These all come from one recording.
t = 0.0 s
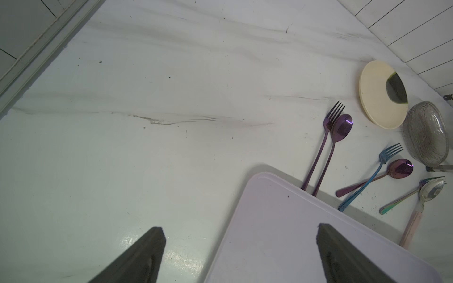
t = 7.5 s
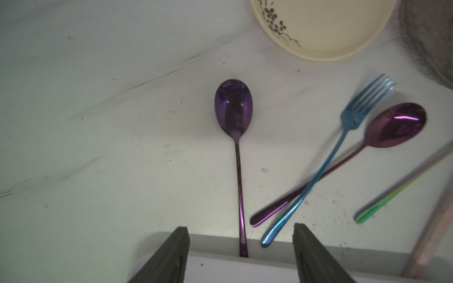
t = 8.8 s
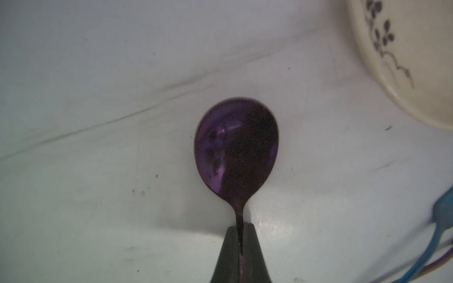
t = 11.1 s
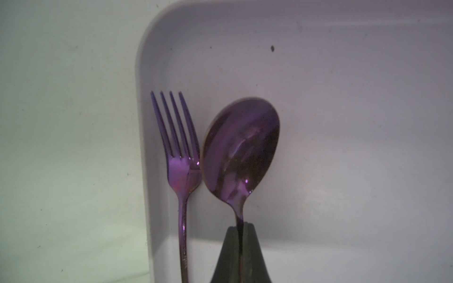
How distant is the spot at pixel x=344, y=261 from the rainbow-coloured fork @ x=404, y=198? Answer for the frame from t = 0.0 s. 470 mm
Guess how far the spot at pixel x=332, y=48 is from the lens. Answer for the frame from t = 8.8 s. 75 mm
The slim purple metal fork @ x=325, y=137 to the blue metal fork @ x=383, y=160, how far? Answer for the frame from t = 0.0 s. 166 mm
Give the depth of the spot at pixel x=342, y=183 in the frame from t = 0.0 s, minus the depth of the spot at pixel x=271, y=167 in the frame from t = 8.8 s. 230 mm
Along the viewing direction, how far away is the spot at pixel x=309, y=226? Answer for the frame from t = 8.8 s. 99 mm
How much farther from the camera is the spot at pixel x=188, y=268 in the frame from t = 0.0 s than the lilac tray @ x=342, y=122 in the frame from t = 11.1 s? 133 mm
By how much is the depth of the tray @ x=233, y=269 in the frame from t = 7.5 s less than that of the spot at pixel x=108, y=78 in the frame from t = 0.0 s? 41 mm
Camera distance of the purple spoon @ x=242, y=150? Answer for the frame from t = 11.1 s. 84 mm
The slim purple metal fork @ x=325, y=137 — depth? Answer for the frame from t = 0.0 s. 314 mm
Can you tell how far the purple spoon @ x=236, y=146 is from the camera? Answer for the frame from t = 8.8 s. 83 mm
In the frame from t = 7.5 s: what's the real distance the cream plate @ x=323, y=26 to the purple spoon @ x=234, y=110 124 mm
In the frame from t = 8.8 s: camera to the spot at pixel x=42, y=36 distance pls 67 mm
